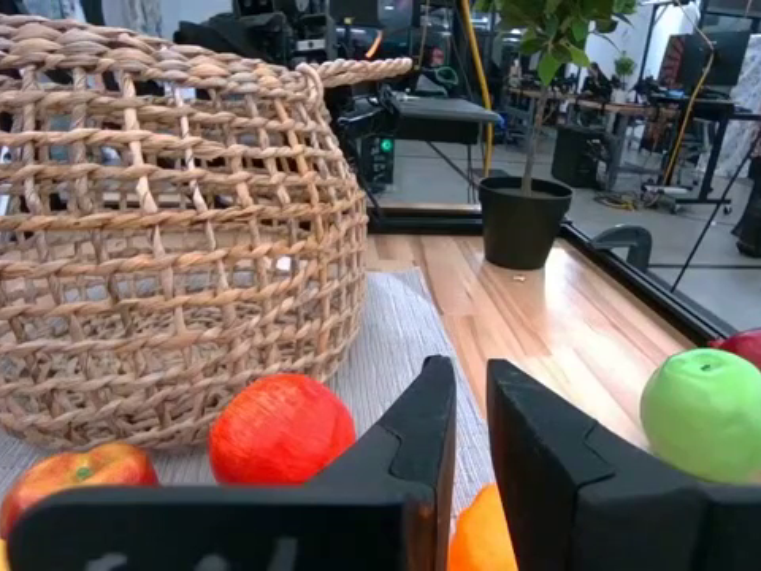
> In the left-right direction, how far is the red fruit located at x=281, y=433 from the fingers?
8.0 centimeters left.
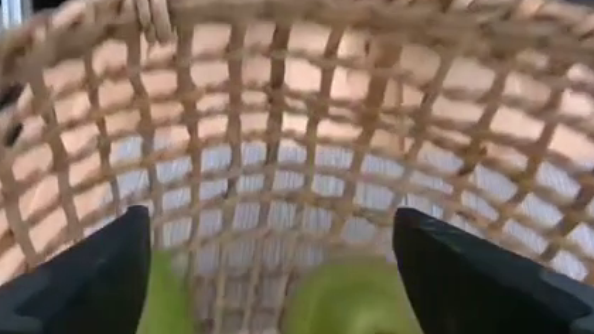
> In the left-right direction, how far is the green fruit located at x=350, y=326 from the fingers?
4.1 centimeters right.
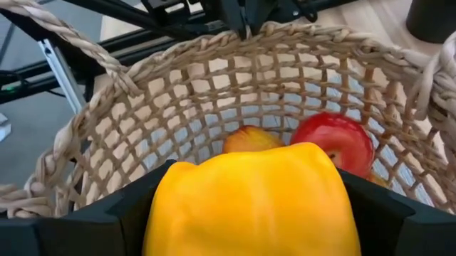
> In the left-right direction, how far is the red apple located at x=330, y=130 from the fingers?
8.6 centimeters right.
